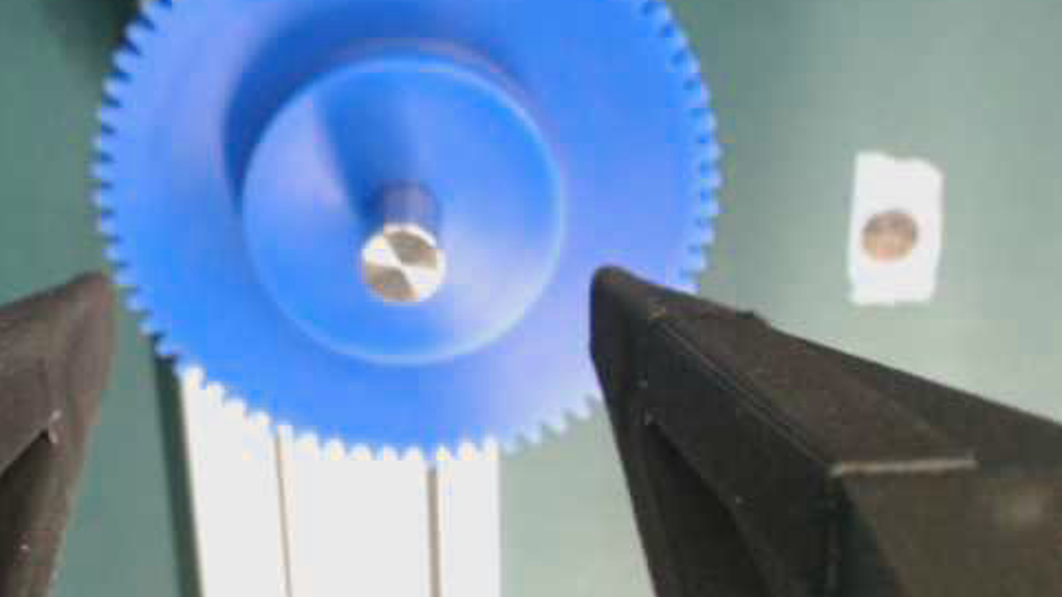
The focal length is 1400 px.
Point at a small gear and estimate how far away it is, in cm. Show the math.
Position in the image: (410, 106)
Edges: (101, 132), (714, 198)
Size in pixels = √((714 − 101)² + (198 − 132)²) = 617 px
True size ≈ 10.1 cm
Depth = focal length × true size / size in pixels = 1400 × 10.1 / 617 = 22.9 cm
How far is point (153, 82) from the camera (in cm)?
22.3
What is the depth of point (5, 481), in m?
0.142
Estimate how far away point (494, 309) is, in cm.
22.6
